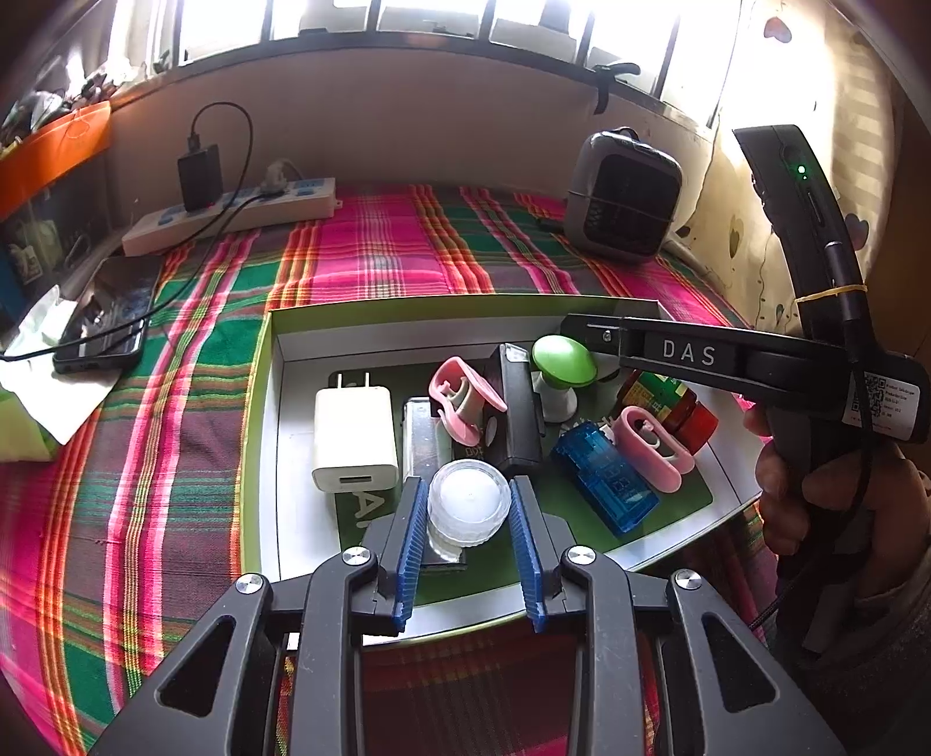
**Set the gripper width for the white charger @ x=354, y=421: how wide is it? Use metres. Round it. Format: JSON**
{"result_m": 0.03}

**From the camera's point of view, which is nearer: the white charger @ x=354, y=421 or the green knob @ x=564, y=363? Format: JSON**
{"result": "white charger"}

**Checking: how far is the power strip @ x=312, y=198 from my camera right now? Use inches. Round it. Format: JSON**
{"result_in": 11}

